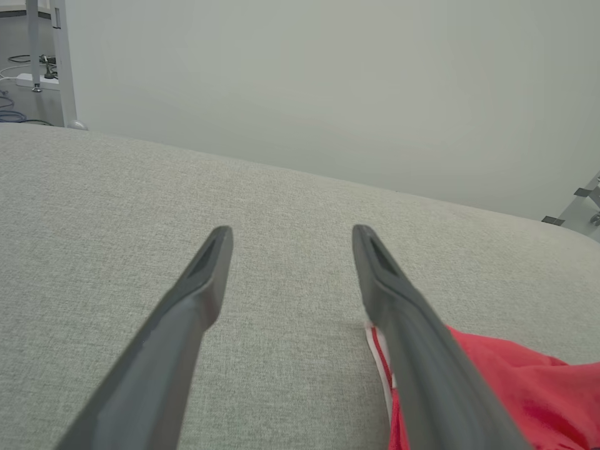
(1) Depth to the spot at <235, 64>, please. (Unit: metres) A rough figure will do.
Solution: 0.56
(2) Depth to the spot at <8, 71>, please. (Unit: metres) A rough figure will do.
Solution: 1.33
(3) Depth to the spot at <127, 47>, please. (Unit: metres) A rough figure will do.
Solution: 0.54
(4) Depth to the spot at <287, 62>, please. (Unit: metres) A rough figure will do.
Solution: 0.56
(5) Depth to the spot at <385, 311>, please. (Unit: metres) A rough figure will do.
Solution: 0.08
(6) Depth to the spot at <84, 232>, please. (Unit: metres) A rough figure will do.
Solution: 0.24
